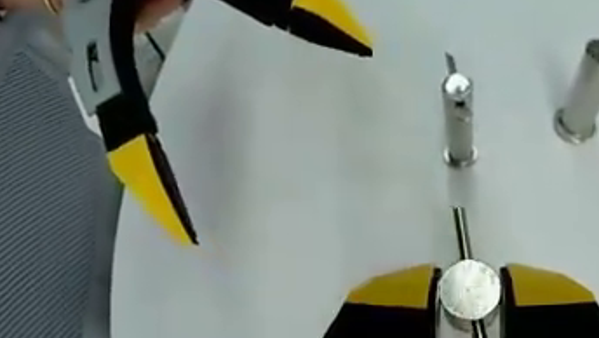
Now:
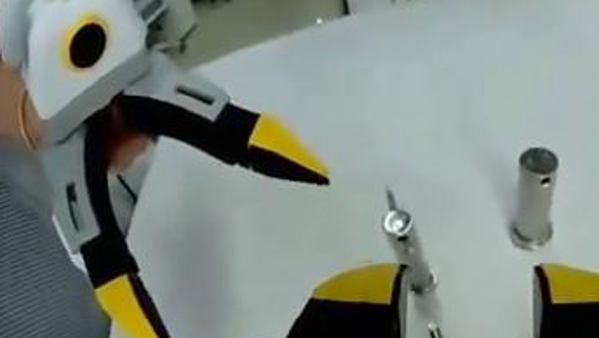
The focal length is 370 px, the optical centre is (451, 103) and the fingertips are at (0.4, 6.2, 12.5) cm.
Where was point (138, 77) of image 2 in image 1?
out of view
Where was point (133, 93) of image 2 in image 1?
out of view
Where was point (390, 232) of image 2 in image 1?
[449, 95]
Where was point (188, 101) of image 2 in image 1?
out of view
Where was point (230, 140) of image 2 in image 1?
[272, 0]
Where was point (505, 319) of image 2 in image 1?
[537, 219]
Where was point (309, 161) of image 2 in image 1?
[353, 29]
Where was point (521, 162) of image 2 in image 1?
[586, 51]
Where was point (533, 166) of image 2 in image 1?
[598, 56]
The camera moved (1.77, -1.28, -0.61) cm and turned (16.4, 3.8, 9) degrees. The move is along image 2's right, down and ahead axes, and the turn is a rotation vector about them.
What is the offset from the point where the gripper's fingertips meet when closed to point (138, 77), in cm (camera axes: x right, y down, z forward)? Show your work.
In image 1: out of view, so can't triangulate
Estimated depth ~ 14.7 cm
Right of the camera ~ -17.0 cm
Down from the camera ~ -1.4 cm
Offset = (right, down, depth) - fingertips = (-17.0, -1.4, 14.7) - (0.4, 6.2, 12.5) = (-17.4, -7.6, 2.2) cm
Is that point where the fingertips would close? no
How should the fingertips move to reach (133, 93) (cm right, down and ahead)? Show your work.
In image 1: out of view, so can't triangulate
Estimated depth ~ 14.0 cm
Right of the camera ~ -16.7 cm
Down from the camera ~ -0.5 cm
Offset = (right, down, depth) - fingertips = (-16.7, -0.5, 14.0) - (0.4, 6.2, 12.5) = (-17.1, -6.7, 1.5) cm
Is that point where the fingertips would close? no
